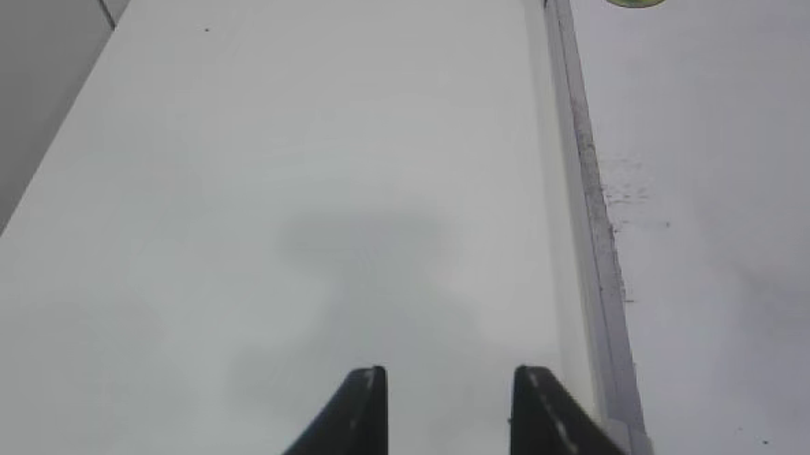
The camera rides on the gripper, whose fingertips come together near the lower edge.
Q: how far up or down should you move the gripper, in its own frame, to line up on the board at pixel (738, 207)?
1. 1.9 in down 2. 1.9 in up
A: 1.
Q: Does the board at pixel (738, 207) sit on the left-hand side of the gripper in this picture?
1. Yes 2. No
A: 2.
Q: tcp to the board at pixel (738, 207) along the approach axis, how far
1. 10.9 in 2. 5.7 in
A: 1.
